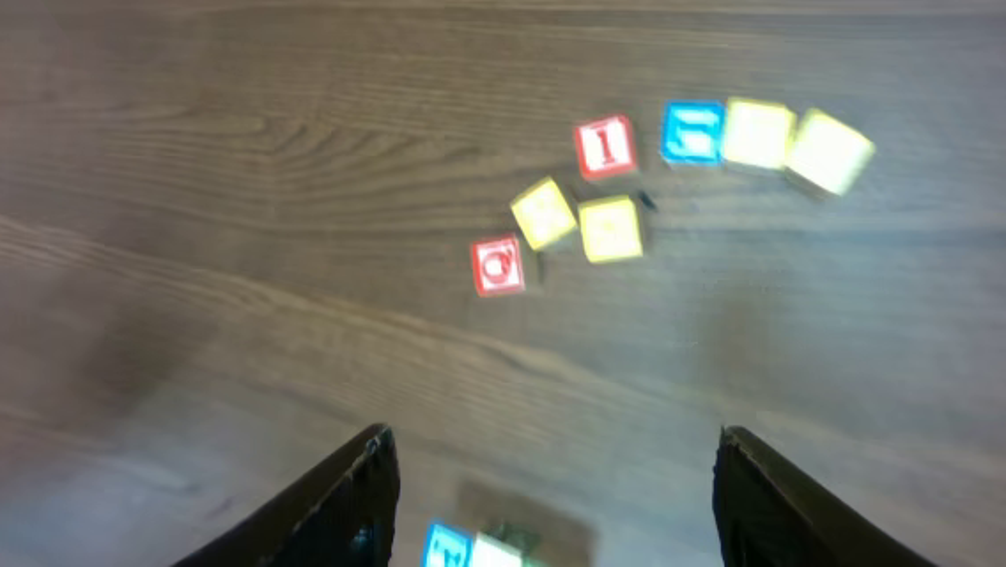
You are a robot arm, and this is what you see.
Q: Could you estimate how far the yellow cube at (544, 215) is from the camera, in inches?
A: It's about 12.4 inches away.
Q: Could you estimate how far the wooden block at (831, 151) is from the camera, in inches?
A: It's about 10.6 inches away.
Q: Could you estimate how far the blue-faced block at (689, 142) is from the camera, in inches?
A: It's about 11.5 inches away.
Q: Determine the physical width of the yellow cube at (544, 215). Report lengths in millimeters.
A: About 28 millimeters.
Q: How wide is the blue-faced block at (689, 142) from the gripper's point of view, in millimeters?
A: 29 millimeters, roughly.
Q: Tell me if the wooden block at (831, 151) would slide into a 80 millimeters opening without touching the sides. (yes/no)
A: Yes
